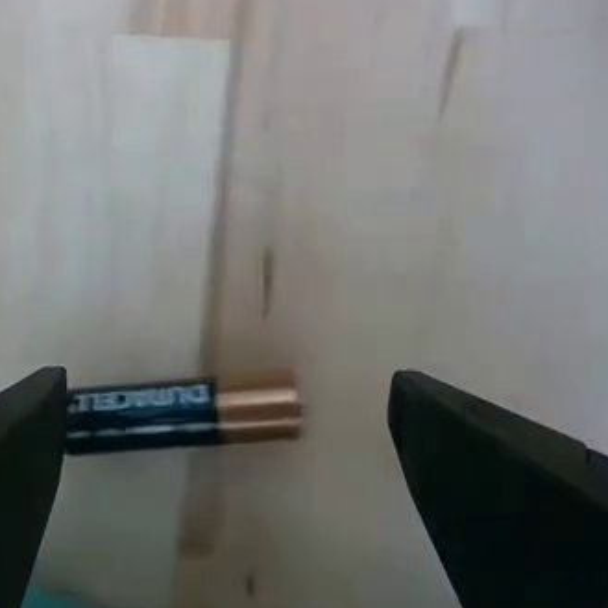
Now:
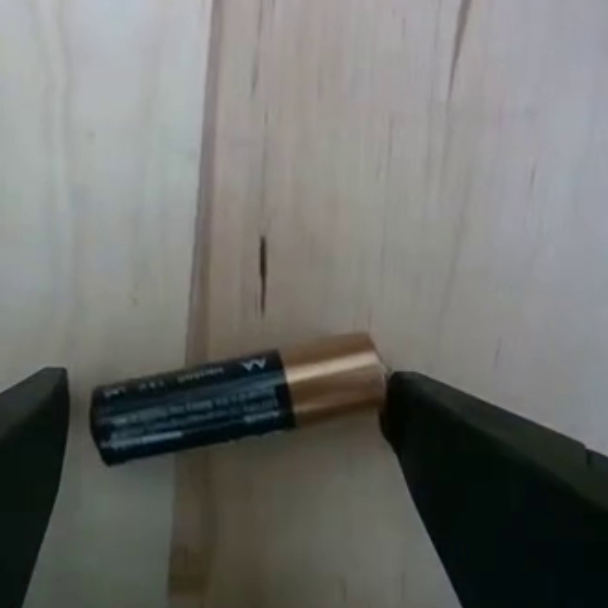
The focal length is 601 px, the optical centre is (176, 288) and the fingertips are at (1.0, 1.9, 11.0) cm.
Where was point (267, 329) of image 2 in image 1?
[270, 328]
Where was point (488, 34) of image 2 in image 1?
[473, 78]
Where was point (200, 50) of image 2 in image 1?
[220, 90]
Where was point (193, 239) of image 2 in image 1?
[209, 252]
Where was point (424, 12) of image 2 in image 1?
[416, 60]
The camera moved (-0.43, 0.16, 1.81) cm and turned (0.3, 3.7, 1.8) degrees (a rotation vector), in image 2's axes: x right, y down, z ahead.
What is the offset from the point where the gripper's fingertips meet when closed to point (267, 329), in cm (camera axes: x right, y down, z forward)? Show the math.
In image 1: (270, 328)
Lens distortion: small
Without the rotation = (270, 328) rotated by (-0.3, -3.7, -1.8) degrees = (232, 328)
Disparity in x = 232 − 267 = -35 px
Pixels from centre = 232 − 176 = 56 px
Depth = (focal length × move right − pixels from centre × move ahead) / disparity = (601 × (-0.43) − 56 × 1.81) / (-35) = (-258.43 − 101.36) / (-35) = -359.79 / (-35) = 10.3 cm
Right of the camera = (x − centre x) × depth / focal length = (267 − 176) × 10.3 / 601 = 1.6 cm
Down from the camera = (y − centre y) × depth / focal length = (329 − 288) × 10.3 / 601 = 0.7 cm
Offset = (right, down, depth) − fingertips = (1.6, 0.7, 10.3) − (1.0, 1.9, 11.0) = (0.6, -1.2, -0.7) cm
Would the fingertips close on that exact spot? maybe
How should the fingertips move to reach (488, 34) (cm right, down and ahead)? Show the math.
In image 1: (473, 78)
Lens distortion: small
Without the rotation = (473, 78) rotated by (-0.3, -3.7, -1.8) degrees = (419, 79)
Disparity in x = 419 − 488 = -69 px
Pixels from centre = 419 − 176 = 243 px
Depth = (focal length × move right − pixels from centre × move ahead) / disparity = (601 × (-0.43) − 243 × 1.81) / (-69) = (-258.43 − 439.83) / (-69) = -698.26 / (-69) = 10.1 cm
Right of the camera = (x − centre x) × depth / focal length = (488 − 176) × 10.1 / 601 = 5.2 cm
Down from the camera = (y − centre y) × depth / focal length = (34 − 288) × 10.1 / 601 = -4.3 cm
Offset = (right, down, depth) − fingertips = (5.2, -4.3, 10.1) − (1.0, 1.9, 11.0) = (4.2, -6.2, -0.9) cm
Would the fingertips close on that exact spot? no
